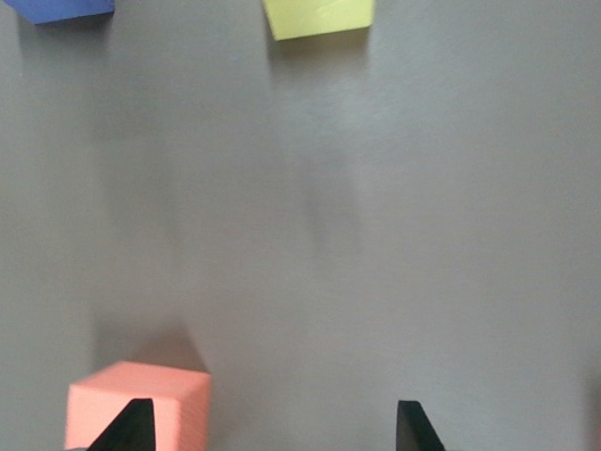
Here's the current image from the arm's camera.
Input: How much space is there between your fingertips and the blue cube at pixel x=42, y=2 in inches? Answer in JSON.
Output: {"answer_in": 11.8}
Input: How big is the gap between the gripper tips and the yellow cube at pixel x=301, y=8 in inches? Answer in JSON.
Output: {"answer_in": 8.9}
